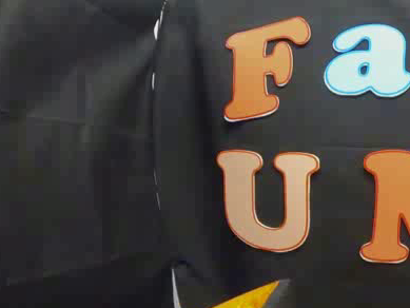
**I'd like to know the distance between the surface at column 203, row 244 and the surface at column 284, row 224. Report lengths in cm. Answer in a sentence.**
The Euclidean distance from the surface at column 203, row 244 to the surface at column 284, row 224 measures 35.3 centimeters.

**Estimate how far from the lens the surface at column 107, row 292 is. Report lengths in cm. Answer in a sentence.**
From the viewpoint of this photo, the surface at column 107, row 292 is 87.2 centimeters away.

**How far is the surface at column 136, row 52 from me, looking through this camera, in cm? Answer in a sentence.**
Seen from the camera, the surface at column 136, row 52 lies at a depth of 119.4 centimeters.

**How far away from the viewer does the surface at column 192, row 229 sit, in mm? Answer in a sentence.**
The range from the camera to the surface at column 192, row 229 is 1140 millimeters.

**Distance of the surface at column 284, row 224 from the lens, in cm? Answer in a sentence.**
The surface at column 284, row 224 has a depth from the camera of 89.0 centimeters.

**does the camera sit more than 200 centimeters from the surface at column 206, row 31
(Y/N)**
N.

